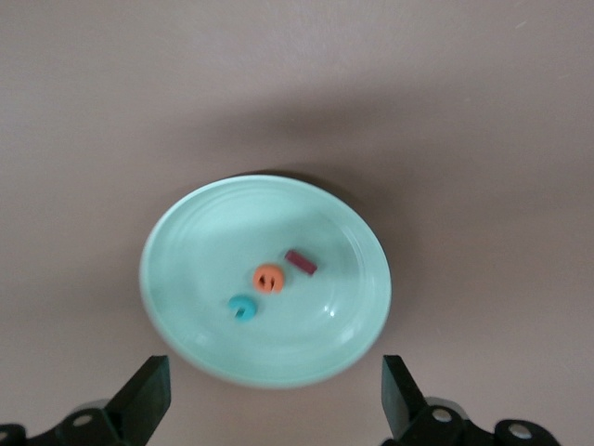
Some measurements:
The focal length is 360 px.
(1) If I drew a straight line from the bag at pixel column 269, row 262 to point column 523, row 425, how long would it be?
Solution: I'd need a view that shows the bag, and this one doesn't.
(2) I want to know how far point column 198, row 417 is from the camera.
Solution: 38.4 cm
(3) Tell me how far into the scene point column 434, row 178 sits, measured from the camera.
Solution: 27.1 cm
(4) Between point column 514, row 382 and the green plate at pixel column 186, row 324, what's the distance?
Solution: 32.0 cm
